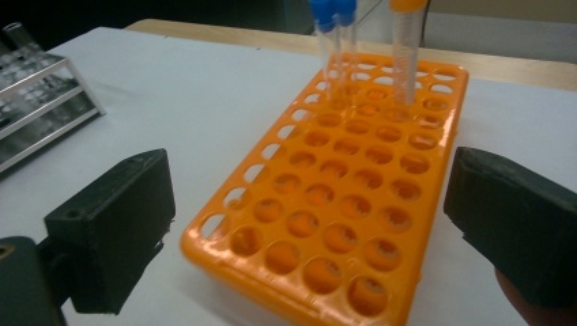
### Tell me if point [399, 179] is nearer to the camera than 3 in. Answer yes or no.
no

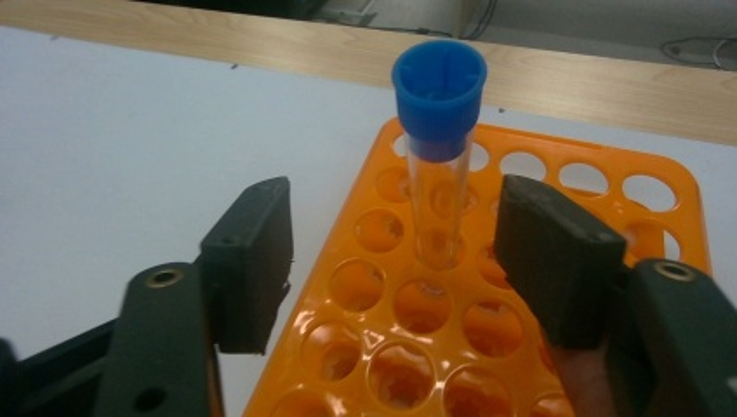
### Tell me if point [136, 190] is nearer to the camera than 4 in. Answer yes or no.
no

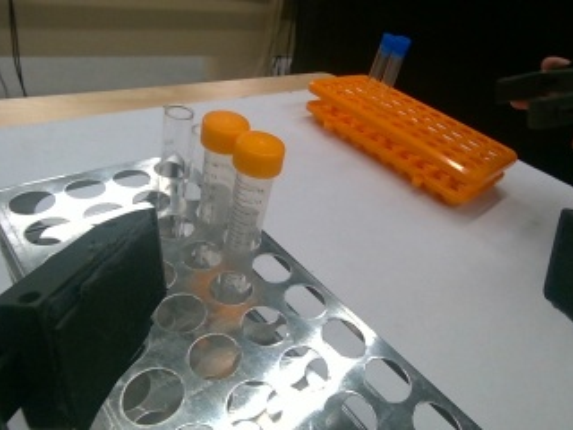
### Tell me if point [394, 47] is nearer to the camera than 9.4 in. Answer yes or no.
no

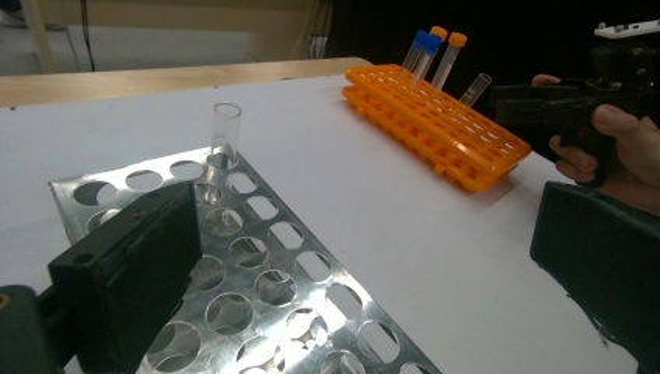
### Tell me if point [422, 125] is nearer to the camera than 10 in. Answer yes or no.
no

